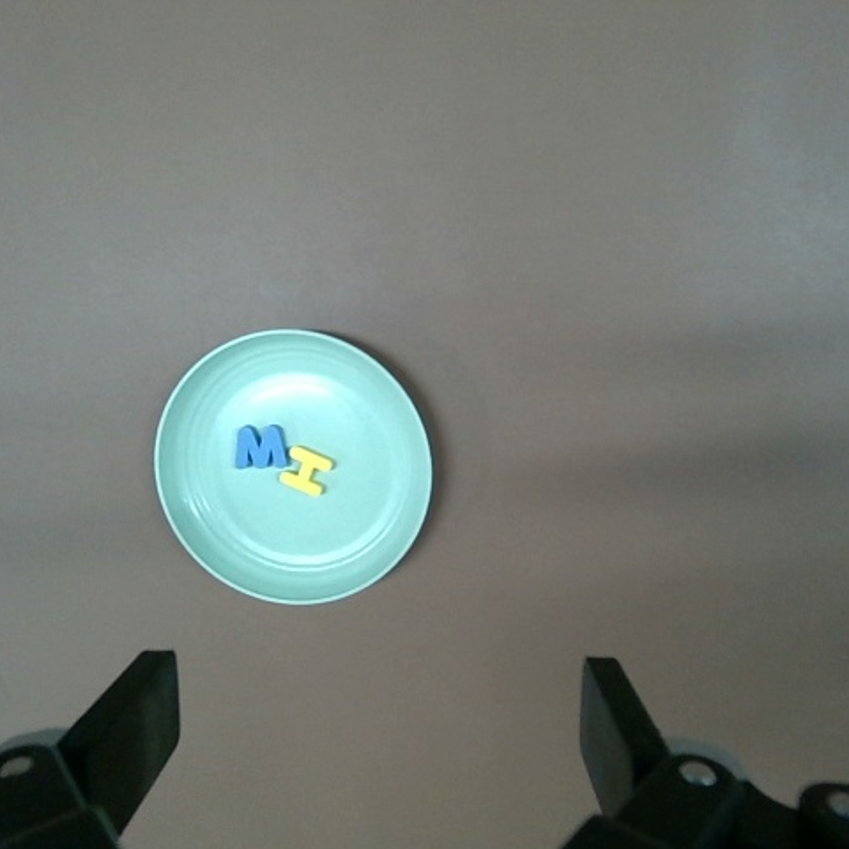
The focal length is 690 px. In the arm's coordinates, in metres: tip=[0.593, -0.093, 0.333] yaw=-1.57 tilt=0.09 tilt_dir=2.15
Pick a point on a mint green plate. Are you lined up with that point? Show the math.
Mint green plate: at (287, 547)
Where the gripper would land: (445, 453)
Error right in the image ≈ -0.119 m
Error up in the image ≈ -0.070 m
Image right, in the arm's axes = (cos(yaw), sin(yaw)) = (cos(-1.57), sin(-1.57)) = (0.001, -1.000)
Image up, in the arm's axes = (-sin(yaw), cos(yaw)) = (1.000, 0.001)
Move = error right * image right + error up * image up = -0.119 * (0.001, -1.000) + (-0.070) * (1.000, 0.001) = (-0.070, 0.119) m
Goal = tip + move = (0.593, -0.093) + (-0.070, 0.119) = (0.523, 0.026) m
Distance to move = sqrt((-0.070)^2 + 0.119^2) = 0.138 m
Lined up (within 0.02 m)? 0.138 >= 0.02, so no
